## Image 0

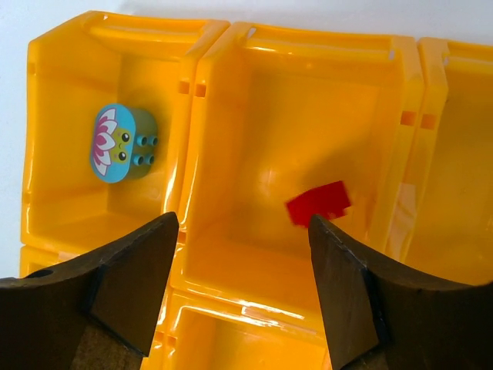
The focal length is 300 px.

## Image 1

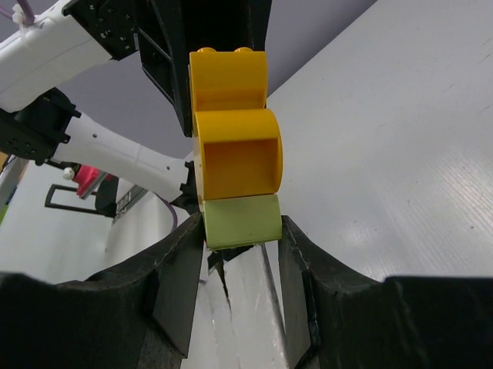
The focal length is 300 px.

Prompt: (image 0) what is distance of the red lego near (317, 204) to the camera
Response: 20.6cm.

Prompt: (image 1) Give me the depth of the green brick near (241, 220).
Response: Maybe 12.3cm.

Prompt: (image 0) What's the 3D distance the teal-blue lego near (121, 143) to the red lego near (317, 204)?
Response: Estimated: 15.5cm.

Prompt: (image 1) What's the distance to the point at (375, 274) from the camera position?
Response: Approximately 39.0cm.

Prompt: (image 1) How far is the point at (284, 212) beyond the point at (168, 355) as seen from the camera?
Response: Just about 46.4cm.

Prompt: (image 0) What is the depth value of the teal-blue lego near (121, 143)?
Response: The teal-blue lego near (121, 143) sits about 23.4cm away.

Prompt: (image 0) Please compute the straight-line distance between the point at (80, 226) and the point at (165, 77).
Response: Around 13.8cm, point to point.

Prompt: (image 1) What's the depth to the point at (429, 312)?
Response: Roughly 3.1cm from the viewpoint.

